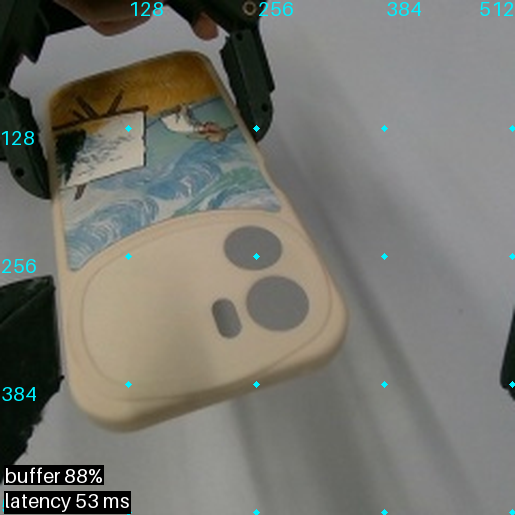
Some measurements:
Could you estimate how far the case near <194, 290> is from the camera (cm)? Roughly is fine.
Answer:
14 centimetres.
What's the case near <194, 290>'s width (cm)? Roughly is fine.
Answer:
8 centimetres.
